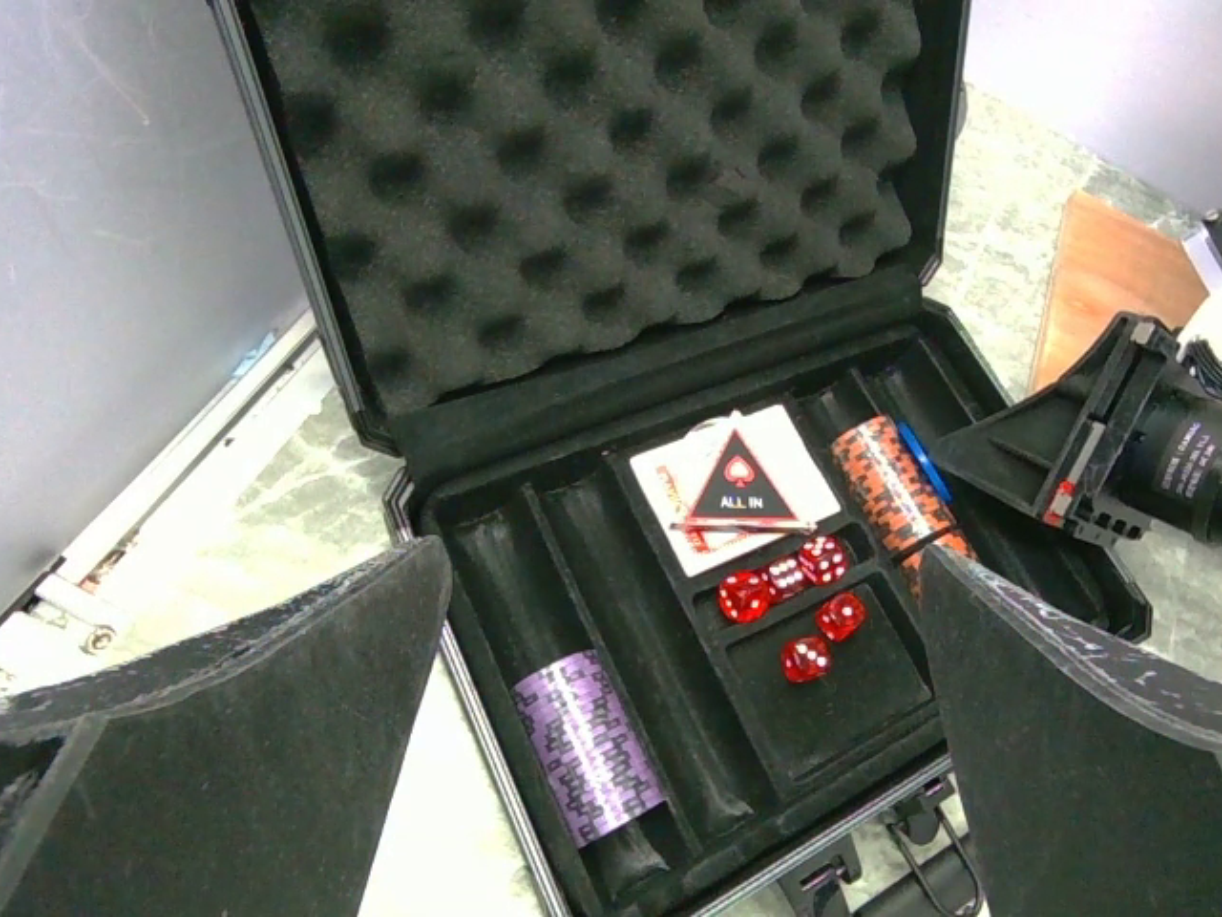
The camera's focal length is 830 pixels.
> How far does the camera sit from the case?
About 360 millimeters.
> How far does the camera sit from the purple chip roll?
About 324 millimeters.
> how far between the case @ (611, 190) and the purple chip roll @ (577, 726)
About 226 millimeters.
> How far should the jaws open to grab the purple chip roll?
About 37 millimeters.
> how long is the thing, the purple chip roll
About 67 millimeters.
